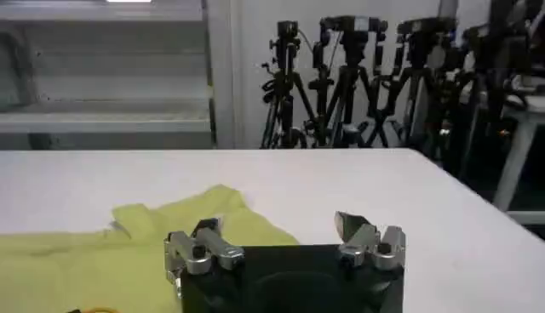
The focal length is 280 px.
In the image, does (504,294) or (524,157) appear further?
(524,157)

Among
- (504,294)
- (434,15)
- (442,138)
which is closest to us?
(504,294)

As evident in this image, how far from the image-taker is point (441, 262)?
0.938 ft

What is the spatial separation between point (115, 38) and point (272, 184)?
1.171 metres

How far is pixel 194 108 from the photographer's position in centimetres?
112.9

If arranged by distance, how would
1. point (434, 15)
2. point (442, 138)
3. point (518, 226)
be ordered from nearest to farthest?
point (518, 226)
point (442, 138)
point (434, 15)

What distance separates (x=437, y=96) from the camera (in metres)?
1.072

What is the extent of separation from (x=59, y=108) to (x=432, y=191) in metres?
1.391

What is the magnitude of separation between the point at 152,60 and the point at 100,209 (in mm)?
1051

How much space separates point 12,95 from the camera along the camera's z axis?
1230 millimetres

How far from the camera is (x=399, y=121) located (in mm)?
1348

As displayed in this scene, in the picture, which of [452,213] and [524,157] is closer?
[452,213]

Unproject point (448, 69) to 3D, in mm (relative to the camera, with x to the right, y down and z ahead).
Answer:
(642, -337, 1015)

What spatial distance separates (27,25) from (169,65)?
604mm

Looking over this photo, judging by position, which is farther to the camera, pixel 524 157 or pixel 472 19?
pixel 472 19

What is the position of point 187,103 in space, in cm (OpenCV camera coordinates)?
(-37.7, -24.9, 120.5)

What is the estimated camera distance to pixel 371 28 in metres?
1.052

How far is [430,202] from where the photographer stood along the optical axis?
0.381 m

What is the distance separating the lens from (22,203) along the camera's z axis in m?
0.376

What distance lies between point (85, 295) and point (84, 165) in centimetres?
32.0

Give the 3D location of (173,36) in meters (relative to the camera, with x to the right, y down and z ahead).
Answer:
(-0.440, -0.536, 1.197)

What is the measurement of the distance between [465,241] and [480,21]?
167.1cm

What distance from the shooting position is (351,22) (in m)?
1.009
